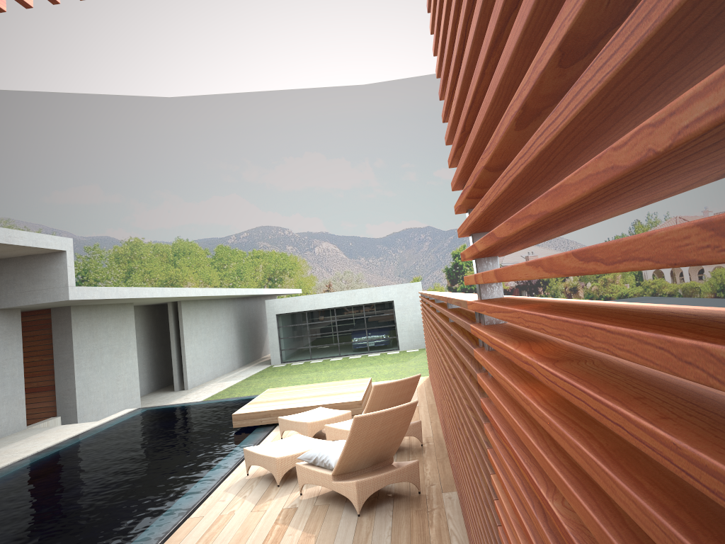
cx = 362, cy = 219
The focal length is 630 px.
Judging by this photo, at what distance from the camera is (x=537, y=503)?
1.36 meters

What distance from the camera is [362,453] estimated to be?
5.47 m

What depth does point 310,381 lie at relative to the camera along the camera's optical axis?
63.8ft

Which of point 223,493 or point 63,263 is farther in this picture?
point 63,263

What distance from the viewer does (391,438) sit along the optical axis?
18.4ft

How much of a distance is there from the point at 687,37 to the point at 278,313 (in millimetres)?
27152

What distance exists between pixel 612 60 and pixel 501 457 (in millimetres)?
1472

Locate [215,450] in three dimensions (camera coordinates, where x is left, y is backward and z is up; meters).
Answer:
(1.96, -8.36, -3.08)

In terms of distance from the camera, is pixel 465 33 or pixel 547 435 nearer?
pixel 547 435

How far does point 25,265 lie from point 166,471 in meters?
6.13

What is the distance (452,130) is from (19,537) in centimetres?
591

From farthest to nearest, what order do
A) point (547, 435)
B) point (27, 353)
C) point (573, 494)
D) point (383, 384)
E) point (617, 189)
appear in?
point (27, 353) > point (383, 384) > point (547, 435) > point (573, 494) > point (617, 189)

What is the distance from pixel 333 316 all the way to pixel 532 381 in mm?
25937

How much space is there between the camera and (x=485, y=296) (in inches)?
83.3

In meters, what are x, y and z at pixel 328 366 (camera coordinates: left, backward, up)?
(1.26, -23.44, -5.51)

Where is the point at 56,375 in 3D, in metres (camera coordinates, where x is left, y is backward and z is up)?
(6.95, -14.20, -3.53)

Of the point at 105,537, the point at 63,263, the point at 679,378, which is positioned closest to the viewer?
the point at 679,378

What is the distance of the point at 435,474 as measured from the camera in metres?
6.08

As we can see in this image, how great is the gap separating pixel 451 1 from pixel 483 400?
1306mm

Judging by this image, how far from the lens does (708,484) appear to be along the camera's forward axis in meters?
0.46

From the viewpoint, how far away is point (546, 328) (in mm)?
951

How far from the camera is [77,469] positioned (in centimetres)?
818

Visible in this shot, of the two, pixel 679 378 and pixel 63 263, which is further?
pixel 63 263
